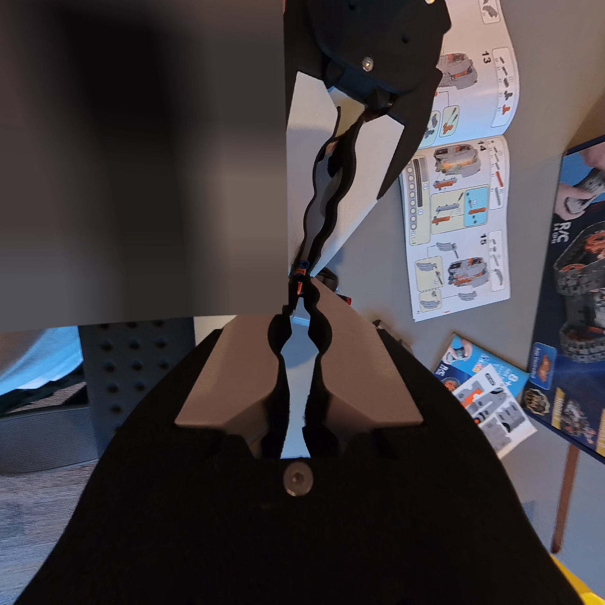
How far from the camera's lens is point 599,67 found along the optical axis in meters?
0.280

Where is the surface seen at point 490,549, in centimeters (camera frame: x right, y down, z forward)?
(3.1, 4.0, 4.1)

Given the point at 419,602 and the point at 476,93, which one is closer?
the point at 419,602

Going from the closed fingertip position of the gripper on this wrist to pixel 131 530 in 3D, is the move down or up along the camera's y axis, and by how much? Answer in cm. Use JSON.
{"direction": "down", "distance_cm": 5.2}

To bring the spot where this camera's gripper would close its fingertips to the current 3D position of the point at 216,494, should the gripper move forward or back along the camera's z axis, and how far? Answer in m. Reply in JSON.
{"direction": "back", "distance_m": 0.105}

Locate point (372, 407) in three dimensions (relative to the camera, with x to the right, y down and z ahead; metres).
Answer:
(0.019, 0.028, 0.068)

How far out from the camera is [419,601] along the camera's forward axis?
0.121 ft

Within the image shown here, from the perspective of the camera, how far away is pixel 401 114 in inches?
5.51

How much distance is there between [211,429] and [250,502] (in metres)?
0.022

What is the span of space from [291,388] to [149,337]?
0.157 meters

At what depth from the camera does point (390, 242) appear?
0.925 feet

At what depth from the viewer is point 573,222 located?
0.916ft

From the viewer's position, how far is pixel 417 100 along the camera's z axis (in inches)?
5.50

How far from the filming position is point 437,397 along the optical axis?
7.0 cm

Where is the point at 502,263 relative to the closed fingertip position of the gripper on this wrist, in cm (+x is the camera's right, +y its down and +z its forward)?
(23.9, -3.3, 14.8)

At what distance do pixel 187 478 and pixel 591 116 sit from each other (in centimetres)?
48.9

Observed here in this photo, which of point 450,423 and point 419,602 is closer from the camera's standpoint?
point 419,602

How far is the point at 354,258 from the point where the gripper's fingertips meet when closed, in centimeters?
14.3

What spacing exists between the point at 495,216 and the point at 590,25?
21.6cm

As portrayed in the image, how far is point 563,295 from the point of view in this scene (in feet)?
0.945

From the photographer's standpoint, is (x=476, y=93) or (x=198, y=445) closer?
(x=198, y=445)

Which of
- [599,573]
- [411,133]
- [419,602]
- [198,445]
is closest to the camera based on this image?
[419,602]

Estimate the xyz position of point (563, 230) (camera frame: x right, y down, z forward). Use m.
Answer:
(0.297, -0.082, 0.289)

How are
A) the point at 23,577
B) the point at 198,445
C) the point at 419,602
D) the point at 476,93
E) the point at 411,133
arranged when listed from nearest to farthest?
the point at 419,602, the point at 198,445, the point at 411,133, the point at 476,93, the point at 23,577

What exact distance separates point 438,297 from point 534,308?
0.133 m

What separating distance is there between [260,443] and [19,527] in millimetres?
1438

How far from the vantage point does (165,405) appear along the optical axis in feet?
0.225
